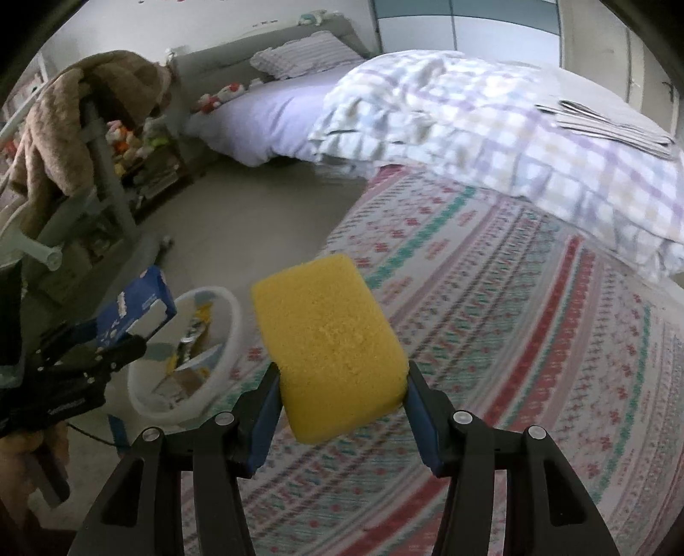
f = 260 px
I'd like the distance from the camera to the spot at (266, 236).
82.5 centimetres

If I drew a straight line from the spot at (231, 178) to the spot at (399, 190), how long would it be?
118.9 centimetres

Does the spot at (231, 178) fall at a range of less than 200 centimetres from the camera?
Yes

